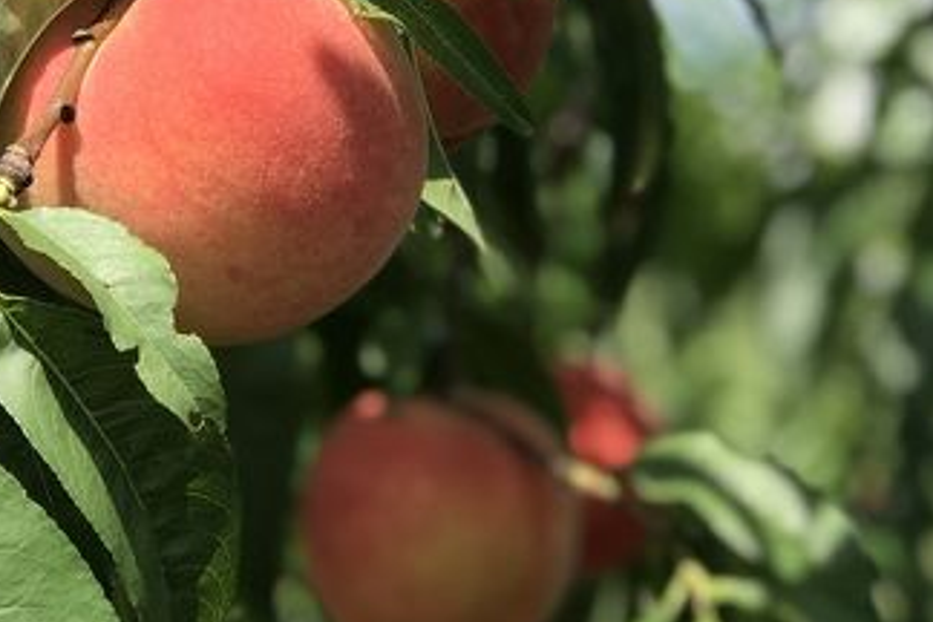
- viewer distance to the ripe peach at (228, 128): 759 mm
